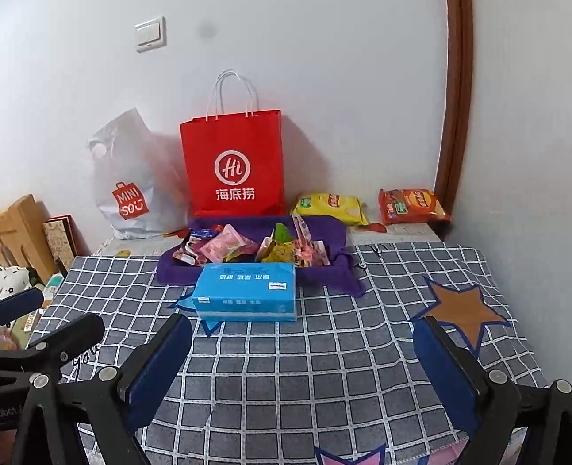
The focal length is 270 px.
For this image, determine the depth of the spot at pixel (457,75). In cm, please.
52.2
What's the depth to the spot at pixel (176,251)? In cm, please.
50.2
Between the spot at pixel (210,257) and the spot at pixel (166,303), how far is it? In cm, please.
11.8
Can you tell how far the spot at pixel (166,303) is from the camera? In cm, please.
44.4
Find the real distance, not the image one, between the spot at pixel (235,288) and the spot at pixel (209,92). In cm, please.
49.3
The spot at pixel (352,159) — depth? In cm, please.
69.9
So how far away from us is the spot at pixel (209,92) in this picture? In cm, please.
60.0
how far is the spot at pixel (352,159) from the spot at pixel (176,251) in real life
In cm, please.
49.5
